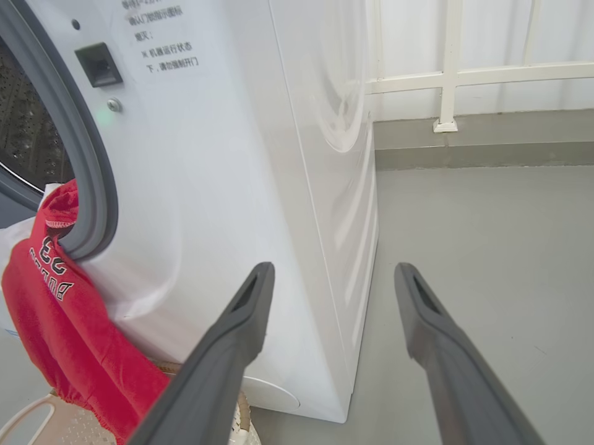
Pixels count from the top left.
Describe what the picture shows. A gripper is in front of a white front-loading laundry machine with a red garment hanging from its open door into a basket, beside a grey floor and a white railing.
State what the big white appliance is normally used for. doing laundry
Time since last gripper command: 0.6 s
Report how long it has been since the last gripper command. It has been 0.6 s since the last gripper command.
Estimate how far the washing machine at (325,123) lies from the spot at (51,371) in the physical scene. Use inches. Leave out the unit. 17.6
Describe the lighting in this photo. bright and even
